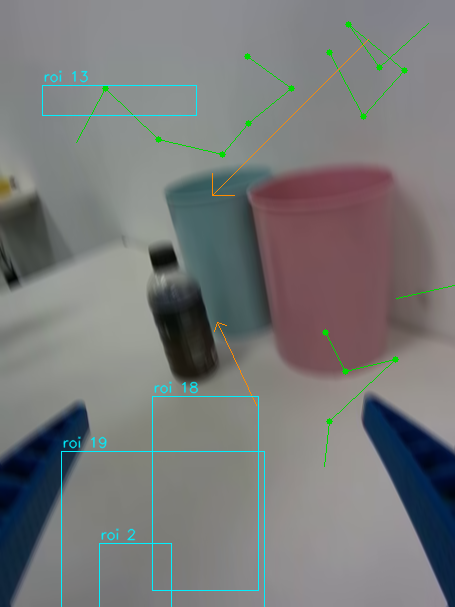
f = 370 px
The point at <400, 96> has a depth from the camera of 0.40 metres.
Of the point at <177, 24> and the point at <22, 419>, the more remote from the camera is the point at <177, 24>.
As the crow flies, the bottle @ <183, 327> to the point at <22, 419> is 0.26 metres.
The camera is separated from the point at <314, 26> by 0.43 metres.
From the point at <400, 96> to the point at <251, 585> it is 0.49 metres.
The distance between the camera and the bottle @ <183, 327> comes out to 0.46 metres.
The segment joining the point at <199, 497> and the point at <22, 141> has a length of 1.55 metres.
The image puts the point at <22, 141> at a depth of 1.43 metres.
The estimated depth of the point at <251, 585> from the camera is 0.28 metres.
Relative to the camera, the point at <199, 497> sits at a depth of 0.36 metres.
